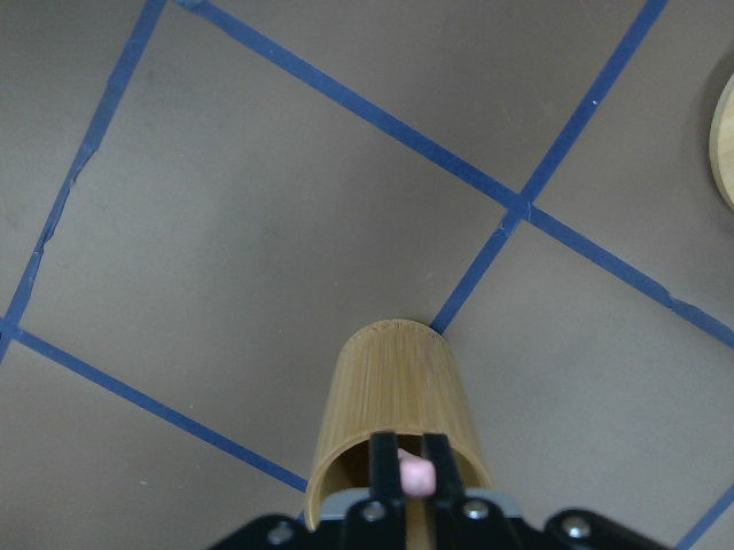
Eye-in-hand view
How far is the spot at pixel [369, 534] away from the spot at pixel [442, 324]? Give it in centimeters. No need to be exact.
approx. 24 cm
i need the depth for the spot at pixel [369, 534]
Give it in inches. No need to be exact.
approx. 4 in
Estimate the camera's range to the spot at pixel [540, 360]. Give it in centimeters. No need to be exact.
approx. 34 cm
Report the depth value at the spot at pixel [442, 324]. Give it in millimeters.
approx. 337 mm
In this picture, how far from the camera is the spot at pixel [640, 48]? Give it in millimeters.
approx. 289 mm
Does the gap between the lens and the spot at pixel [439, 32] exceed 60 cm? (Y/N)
N
